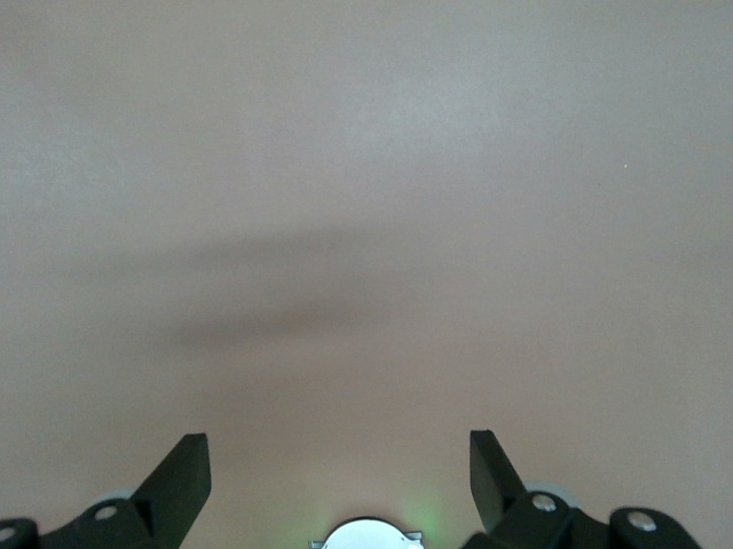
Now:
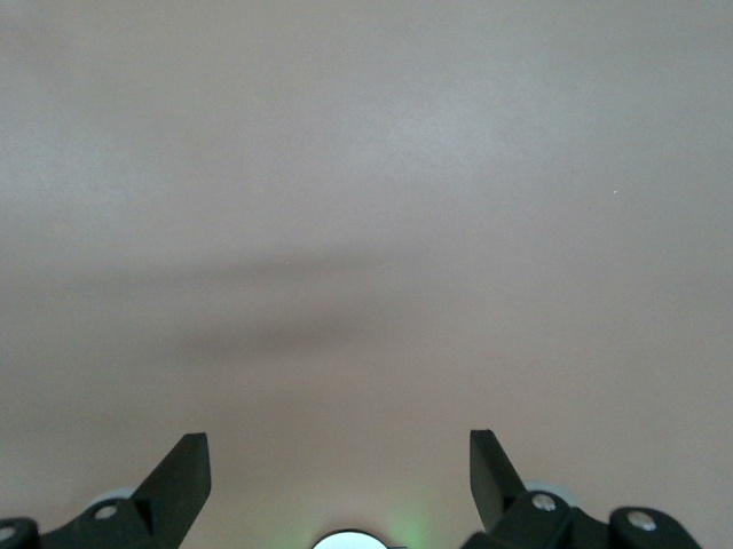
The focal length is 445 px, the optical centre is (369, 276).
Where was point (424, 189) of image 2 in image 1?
[428, 170]
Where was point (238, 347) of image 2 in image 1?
[243, 340]
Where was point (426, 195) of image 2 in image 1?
[431, 176]
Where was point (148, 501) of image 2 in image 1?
on the gripper
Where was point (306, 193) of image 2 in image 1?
[306, 179]
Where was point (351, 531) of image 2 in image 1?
[365, 518]
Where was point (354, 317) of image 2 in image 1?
[360, 305]
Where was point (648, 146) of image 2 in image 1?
[660, 117]
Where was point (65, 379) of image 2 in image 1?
[66, 380]
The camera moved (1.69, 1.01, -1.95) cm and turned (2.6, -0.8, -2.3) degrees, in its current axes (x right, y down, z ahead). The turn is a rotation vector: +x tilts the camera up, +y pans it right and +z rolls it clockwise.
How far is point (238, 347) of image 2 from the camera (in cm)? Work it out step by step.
In image 1: (243, 340)
Lens distortion: small
With the camera's turn undone = (243, 340) rotated by (-2.6, 0.8, 2.3) degrees = (246, 355)
Parallax in x = 246 - 238 = 8 px, too small to triangulate
Estimated depth ≈ 66.8 cm
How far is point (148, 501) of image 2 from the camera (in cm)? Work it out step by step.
In image 1: it moves with the camera, so can't triangulate
Estimated depth ≈ 11.4 cm
